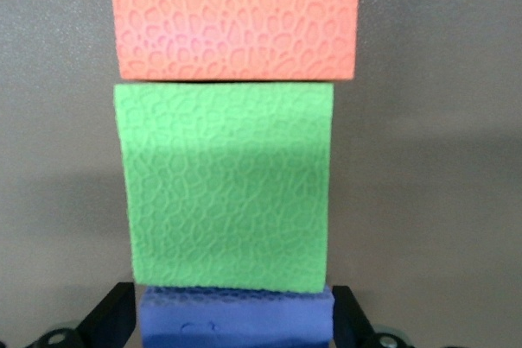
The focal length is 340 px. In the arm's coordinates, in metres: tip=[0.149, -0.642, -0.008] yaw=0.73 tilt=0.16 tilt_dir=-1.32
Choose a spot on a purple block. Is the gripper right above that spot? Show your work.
Purple block: pixel (234, 332)
Where the gripper would land: (234, 299)
Offset right in the image ≈ 0.009 m
Offset up in the image ≈ 0.025 m, after correcting for the viewing angle (in raw pixels, the point is below the landing spot)
Image right, in the arm's axes = (cos(yaw), sin(yaw)) = (cos(0.73), sin(0.73)) = (0.745, 0.667)
Image up, in the arm's axes = (-sin(yaw), cos(yaw)) = (-0.667, 0.745)
Move = offset right * image right + offset up * image up = 0.009 * (0.745, 0.667) + 0.025 * (-0.667, 0.745) = (-0.010, 0.025) m
Goal = tip + move = (0.149, -0.642) + (-0.010, 0.025) = (0.139, -0.617) m
Distance to move = sqrt((-0.010)^2 + 0.025^2) = 0.027 m
Lined up (within 0.02 m)? 0.027 >= 0.02, so no
